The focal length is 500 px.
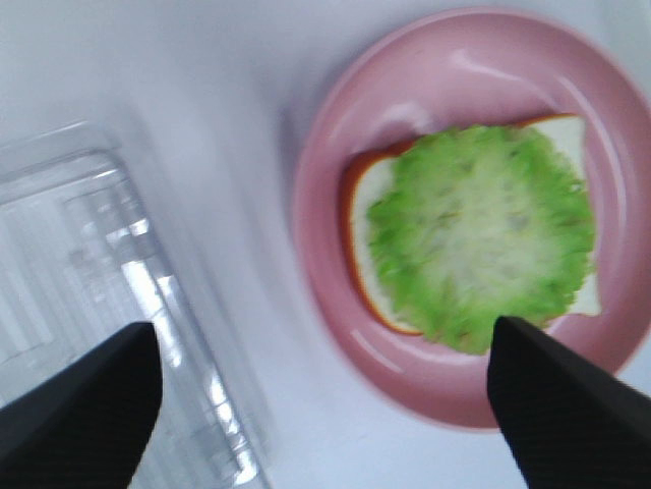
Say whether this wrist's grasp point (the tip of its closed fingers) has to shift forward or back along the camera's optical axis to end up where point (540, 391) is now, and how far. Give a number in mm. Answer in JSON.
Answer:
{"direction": "back", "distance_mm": 24}

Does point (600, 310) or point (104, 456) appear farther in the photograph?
point (600, 310)

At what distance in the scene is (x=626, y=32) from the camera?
11.37 inches

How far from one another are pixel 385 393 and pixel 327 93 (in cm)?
15.1

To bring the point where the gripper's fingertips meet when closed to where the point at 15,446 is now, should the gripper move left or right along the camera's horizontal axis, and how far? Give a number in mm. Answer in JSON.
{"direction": "left", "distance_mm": 42}

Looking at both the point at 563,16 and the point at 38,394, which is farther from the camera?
the point at 563,16

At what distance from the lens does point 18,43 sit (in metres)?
0.218

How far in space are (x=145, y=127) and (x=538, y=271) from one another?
0.204 m

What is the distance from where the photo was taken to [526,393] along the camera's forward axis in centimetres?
10.3

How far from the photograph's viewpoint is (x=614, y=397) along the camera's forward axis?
3.24 inches

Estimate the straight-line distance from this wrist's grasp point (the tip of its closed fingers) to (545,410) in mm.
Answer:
49

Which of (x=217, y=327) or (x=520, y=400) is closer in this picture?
(x=520, y=400)

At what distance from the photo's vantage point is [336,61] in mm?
251

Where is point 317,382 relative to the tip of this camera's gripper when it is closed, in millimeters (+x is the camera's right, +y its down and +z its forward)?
(-3, 53, 145)

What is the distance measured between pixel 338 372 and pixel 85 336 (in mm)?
126

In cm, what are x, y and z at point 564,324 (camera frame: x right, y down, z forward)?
(13.6, 5.8, 28.6)

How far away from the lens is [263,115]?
245 millimetres

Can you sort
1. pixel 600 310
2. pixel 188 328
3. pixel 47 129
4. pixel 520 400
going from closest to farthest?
1. pixel 520 400
2. pixel 47 129
3. pixel 188 328
4. pixel 600 310

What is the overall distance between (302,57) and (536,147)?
0.121m

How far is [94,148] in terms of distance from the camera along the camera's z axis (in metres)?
0.229

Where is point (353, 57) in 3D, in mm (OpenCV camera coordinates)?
(15, -83, 253)

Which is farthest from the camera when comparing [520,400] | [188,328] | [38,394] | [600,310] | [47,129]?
[600,310]

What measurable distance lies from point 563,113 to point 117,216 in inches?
9.18

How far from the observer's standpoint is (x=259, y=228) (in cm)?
25.0

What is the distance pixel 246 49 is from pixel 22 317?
0.161 m

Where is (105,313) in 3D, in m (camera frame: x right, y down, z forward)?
(-0.103, 0.043, 0.239)

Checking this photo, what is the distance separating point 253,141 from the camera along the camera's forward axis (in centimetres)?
24.5
